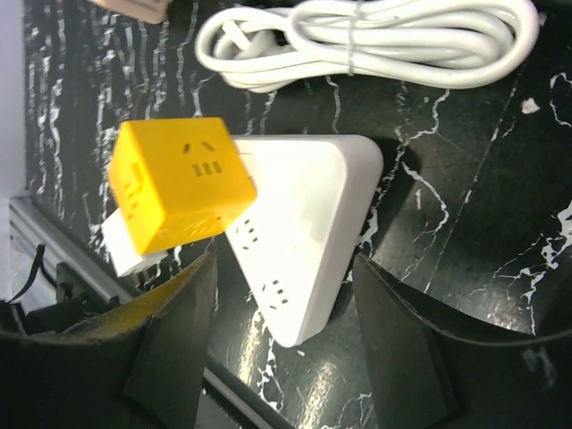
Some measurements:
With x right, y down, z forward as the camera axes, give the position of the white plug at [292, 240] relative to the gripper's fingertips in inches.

(0.1, -0.3, 1.8)

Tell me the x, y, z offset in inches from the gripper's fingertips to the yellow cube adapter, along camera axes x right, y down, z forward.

(-2.1, -1.5, 1.2)

